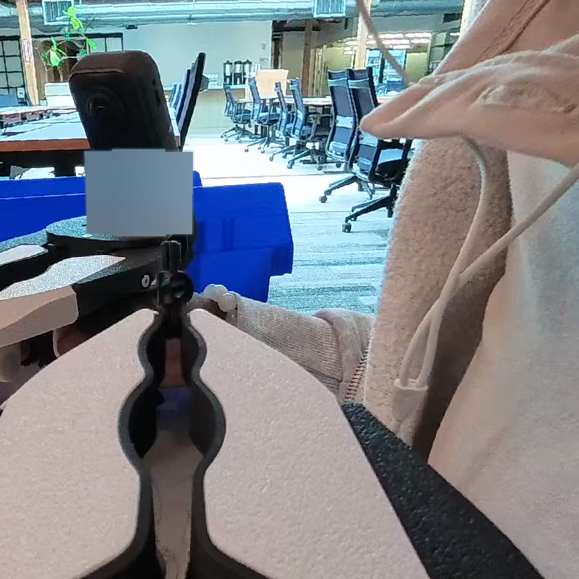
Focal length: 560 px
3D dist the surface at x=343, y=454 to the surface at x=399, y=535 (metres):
0.016
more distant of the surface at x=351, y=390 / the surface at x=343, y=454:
surface at x=351, y=390
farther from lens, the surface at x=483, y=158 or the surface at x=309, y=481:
surface at x=483, y=158
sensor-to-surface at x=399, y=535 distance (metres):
0.074
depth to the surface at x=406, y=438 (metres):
0.238
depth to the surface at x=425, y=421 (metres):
0.248
